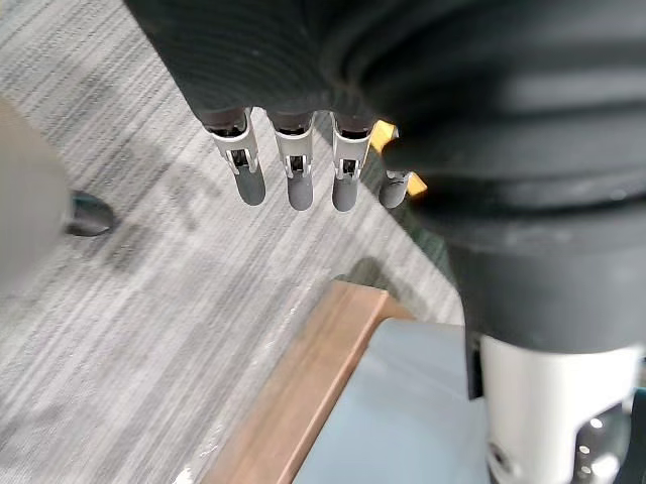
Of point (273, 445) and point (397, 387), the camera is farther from point (273, 445).
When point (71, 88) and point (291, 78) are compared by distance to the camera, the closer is point (291, 78).
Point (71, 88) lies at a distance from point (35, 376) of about 0.429 metres.
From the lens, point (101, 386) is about 0.488 metres away.
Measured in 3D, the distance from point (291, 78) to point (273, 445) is 0.591 metres.
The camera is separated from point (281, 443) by 0.514 metres.
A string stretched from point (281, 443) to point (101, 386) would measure 0.303 metres.
